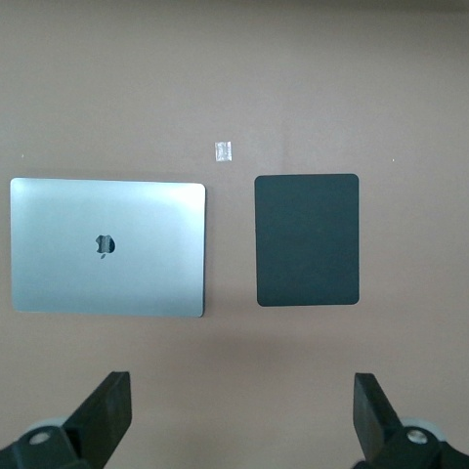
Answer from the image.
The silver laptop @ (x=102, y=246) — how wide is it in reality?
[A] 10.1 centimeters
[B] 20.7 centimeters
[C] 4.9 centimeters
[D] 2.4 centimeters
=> B
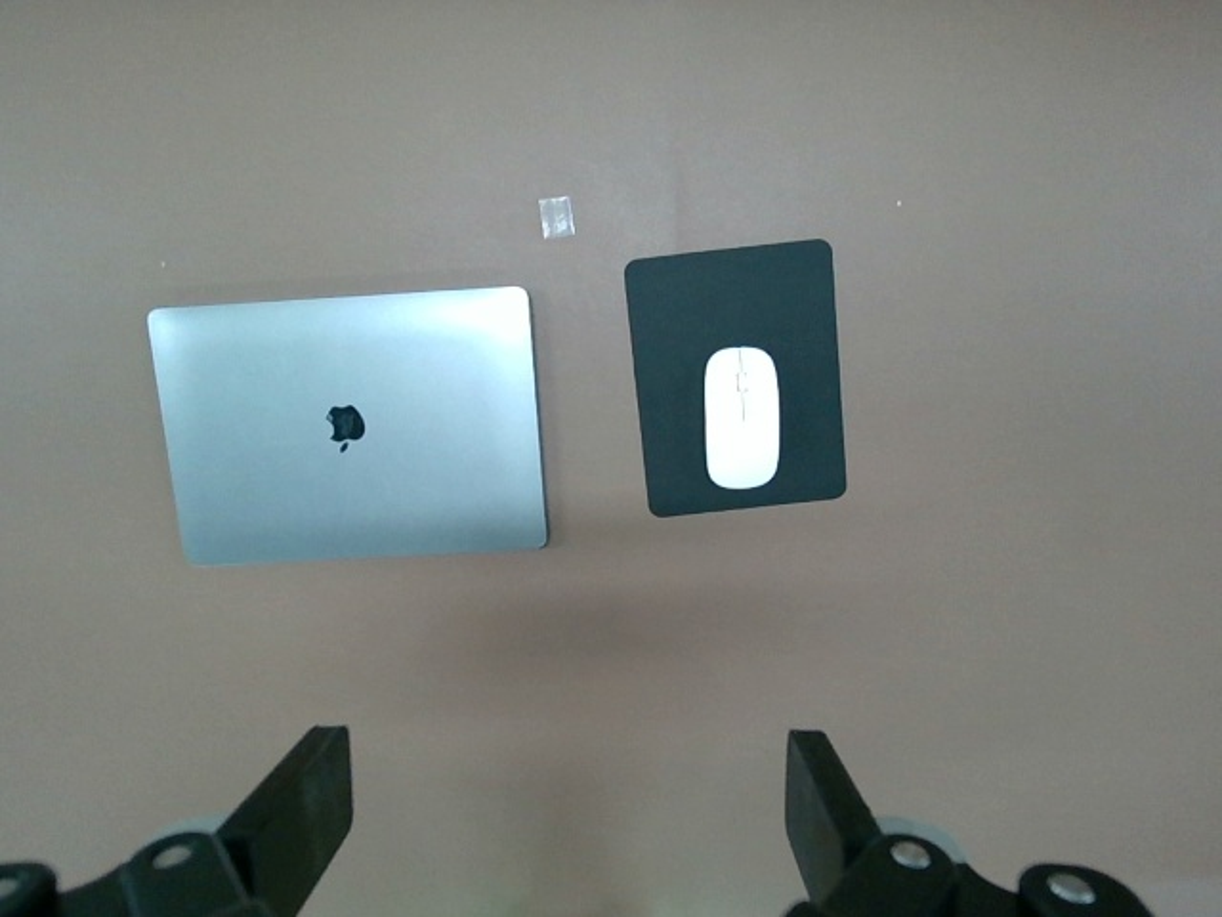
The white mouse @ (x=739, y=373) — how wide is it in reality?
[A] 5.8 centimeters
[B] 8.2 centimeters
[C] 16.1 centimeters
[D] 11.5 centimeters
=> A
